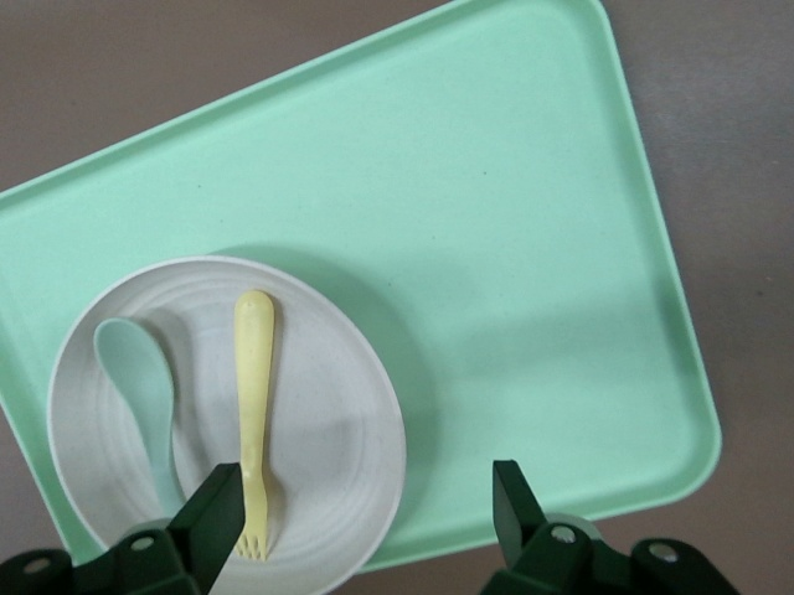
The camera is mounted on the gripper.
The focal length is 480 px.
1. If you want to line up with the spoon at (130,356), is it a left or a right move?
Pretty sure it's left.
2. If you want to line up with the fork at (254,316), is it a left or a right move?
Pretty sure it's left.
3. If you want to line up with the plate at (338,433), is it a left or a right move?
Pretty sure it's left.
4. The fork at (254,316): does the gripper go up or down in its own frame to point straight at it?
In the gripper's frame, the vertical direction toward the fork at (254,316) is up.
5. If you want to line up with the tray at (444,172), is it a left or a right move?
Pretty sure it's right.
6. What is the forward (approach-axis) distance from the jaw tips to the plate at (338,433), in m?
Approximately 0.103 m.
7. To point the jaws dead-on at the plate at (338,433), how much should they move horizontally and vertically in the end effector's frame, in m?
Move 0.023 m to the left and 0.027 m down.
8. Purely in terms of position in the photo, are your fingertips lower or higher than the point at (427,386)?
The fingertips are lower in the photo.
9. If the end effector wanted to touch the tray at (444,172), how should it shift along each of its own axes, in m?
The hand-frame displacement from the fingertips to the tray at (444,172) is 0.034 m to the right, 0.114 m up and 0.091 m forward.
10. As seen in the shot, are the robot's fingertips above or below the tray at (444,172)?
In the shot, the robot's fingertips are below the tray at (444,172).
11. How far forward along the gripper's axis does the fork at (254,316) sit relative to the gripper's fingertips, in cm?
The fork at (254,316) is 9.5 cm ahead.
